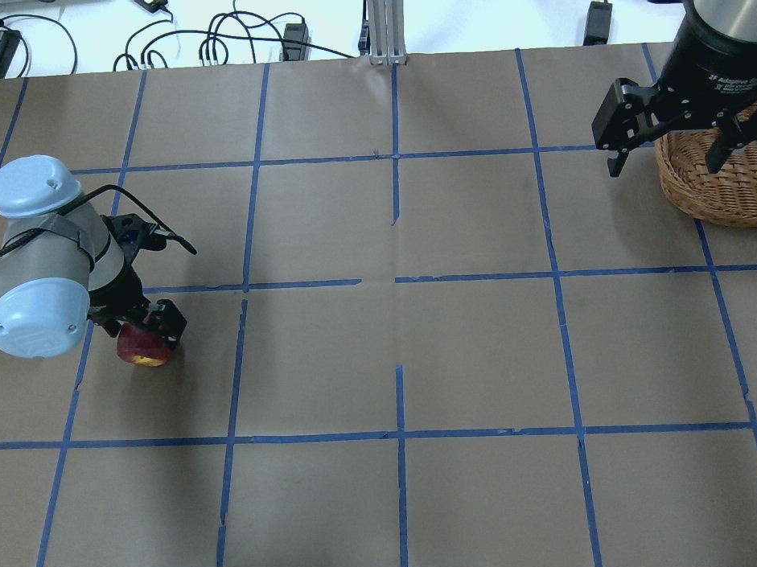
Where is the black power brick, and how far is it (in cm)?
(598, 26), 115.4 cm
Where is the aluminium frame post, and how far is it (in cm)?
(386, 19), 97.4 cm
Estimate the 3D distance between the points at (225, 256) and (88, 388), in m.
0.282
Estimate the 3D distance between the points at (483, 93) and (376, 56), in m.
0.209
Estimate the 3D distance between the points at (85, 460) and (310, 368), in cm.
33.8
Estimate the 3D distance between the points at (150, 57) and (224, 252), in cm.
56.1
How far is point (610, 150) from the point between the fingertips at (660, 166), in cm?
6.4
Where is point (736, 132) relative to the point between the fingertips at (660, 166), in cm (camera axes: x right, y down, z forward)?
3.0, -1.3, -6.8
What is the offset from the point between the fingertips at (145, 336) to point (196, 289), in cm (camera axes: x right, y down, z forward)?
4.6, -6.7, 8.5
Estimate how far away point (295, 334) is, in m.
0.861
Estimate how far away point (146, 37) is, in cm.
122.6
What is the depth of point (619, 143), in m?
0.499
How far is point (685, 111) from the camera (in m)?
0.453
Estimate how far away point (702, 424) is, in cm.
77.0
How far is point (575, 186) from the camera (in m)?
0.940
